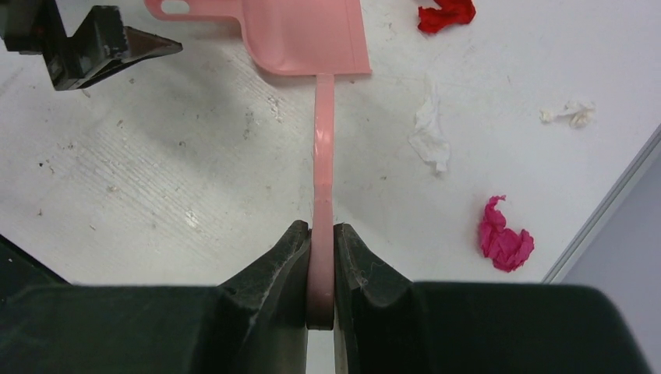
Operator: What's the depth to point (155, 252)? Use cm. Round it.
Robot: It's 34 cm away.
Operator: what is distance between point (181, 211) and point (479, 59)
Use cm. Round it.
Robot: The distance is about 36 cm.
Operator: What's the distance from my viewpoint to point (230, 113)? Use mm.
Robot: Point (230, 113) sits about 342 mm away.
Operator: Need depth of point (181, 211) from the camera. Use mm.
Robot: The depth is 339 mm.
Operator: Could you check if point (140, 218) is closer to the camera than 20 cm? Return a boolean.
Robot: false
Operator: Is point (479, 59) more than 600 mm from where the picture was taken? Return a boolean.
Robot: false
